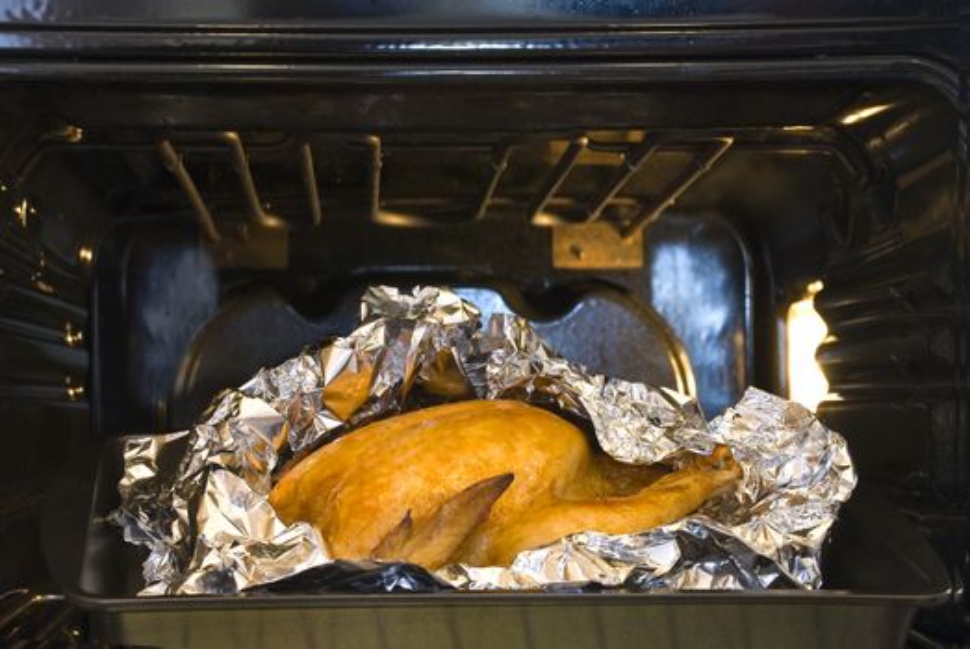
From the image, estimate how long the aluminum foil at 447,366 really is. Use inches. 14.2 inches
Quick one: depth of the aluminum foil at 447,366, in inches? 35.5 inches
